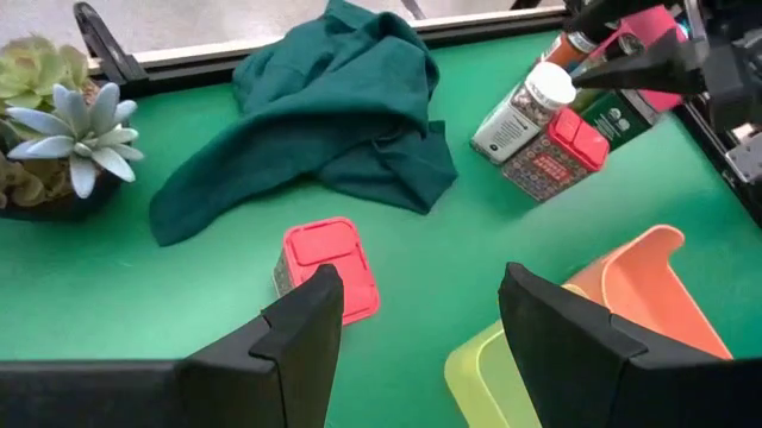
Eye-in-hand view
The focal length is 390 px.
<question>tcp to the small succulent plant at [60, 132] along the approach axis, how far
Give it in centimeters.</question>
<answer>11.5 cm</answer>
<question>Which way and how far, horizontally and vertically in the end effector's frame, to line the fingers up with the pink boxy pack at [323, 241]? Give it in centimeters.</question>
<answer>left: 5.0 cm and down: 4.4 cm</answer>
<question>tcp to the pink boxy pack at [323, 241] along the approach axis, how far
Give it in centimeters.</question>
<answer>13.1 cm</answer>
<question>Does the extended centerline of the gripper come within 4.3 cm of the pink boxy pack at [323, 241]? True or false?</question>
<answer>false</answer>
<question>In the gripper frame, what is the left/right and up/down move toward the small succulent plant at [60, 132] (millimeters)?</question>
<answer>left: 188 mm and up: 28 mm</answer>
